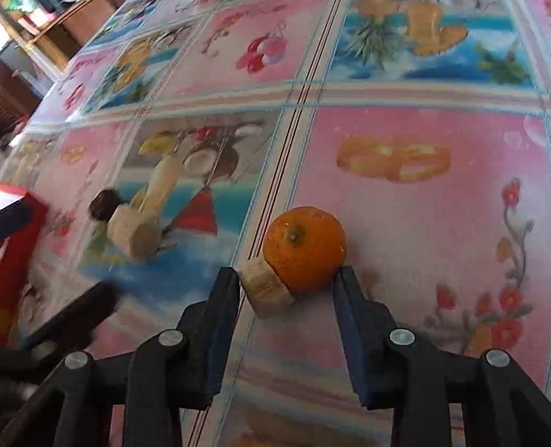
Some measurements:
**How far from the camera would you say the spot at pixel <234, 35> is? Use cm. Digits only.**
24.1

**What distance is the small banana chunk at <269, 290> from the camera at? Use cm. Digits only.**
11.3

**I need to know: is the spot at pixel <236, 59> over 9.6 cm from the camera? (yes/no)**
Yes

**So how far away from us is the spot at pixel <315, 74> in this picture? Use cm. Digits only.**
18.1

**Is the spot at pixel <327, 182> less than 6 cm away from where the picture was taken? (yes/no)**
No

